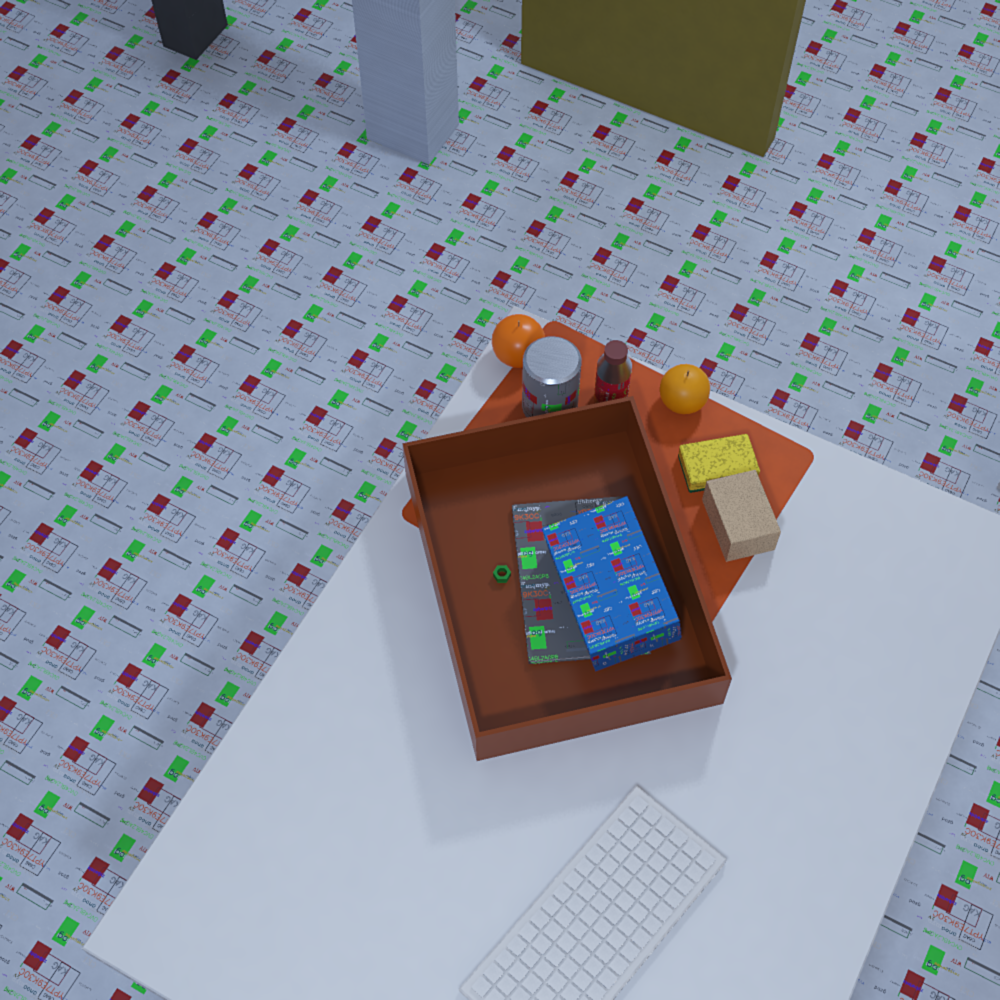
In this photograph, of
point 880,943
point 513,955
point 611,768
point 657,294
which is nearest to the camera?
point 513,955

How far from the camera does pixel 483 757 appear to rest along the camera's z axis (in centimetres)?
169.9

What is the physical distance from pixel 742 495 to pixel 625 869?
488mm

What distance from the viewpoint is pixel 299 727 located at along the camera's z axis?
1727 mm

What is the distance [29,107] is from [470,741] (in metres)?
2.374

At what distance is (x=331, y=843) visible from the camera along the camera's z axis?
5.437 feet

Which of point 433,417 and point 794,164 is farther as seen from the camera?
point 794,164

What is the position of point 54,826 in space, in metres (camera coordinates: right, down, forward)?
(-0.784, 0.575, 2.590)

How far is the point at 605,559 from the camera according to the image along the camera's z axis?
1.742 meters

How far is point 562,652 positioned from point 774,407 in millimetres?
1415

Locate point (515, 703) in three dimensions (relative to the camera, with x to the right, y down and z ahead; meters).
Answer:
(0.018, 0.240, 1.738)

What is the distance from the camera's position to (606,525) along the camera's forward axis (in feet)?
5.773

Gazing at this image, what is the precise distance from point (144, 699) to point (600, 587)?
1.278 metres

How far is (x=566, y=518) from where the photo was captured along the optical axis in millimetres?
1853

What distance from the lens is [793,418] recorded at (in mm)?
3021

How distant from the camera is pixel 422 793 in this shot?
5.533ft

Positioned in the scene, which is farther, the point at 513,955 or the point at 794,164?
the point at 794,164
